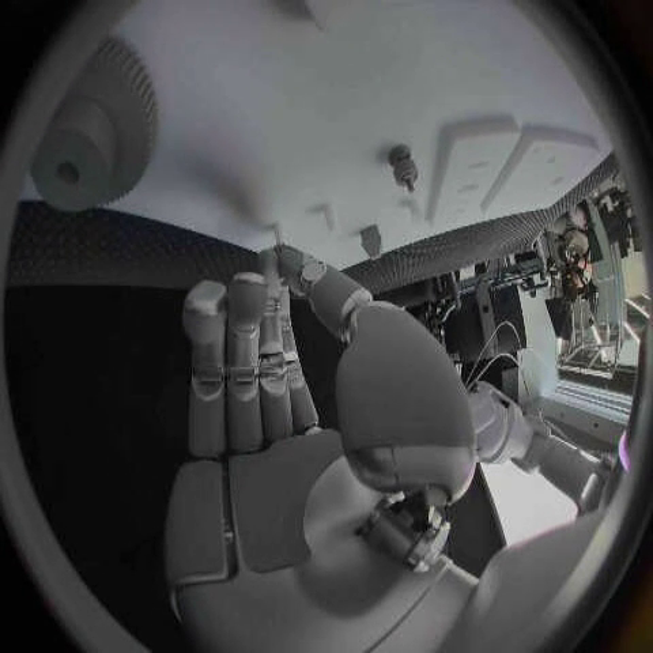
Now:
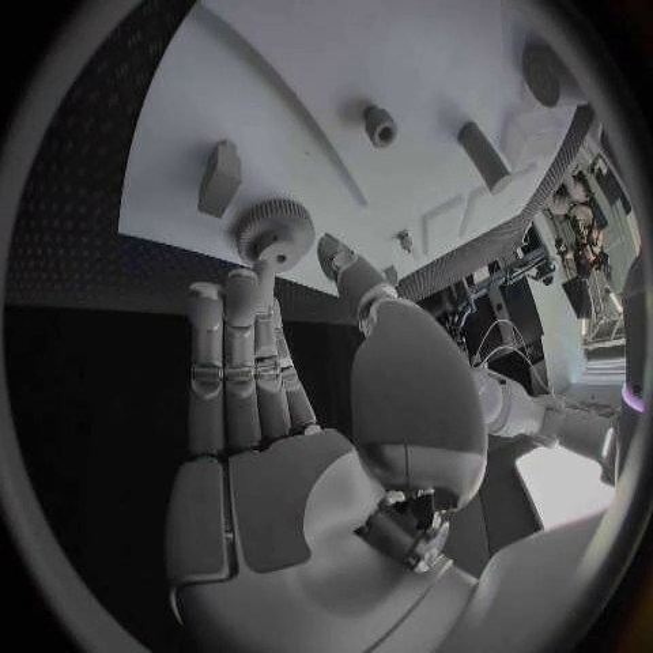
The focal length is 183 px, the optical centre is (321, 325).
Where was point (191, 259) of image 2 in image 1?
moved
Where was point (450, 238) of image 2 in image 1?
[470, 203]
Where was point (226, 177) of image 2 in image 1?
moved
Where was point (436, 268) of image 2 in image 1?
[432, 249]
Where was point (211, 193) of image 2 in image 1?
moved
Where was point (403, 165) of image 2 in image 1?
out of view
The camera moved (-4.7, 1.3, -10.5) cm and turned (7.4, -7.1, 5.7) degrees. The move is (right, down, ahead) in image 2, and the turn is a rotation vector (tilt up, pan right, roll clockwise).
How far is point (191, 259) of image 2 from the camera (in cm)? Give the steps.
Match in image 1: it moved, so can't triangulate
Depth by eye ≈ 12.3 cm
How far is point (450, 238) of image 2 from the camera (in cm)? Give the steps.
Match in image 1: (470, 203)
Lens distortion: too large to triangulate
Depth by eye ≈ 22.4 cm
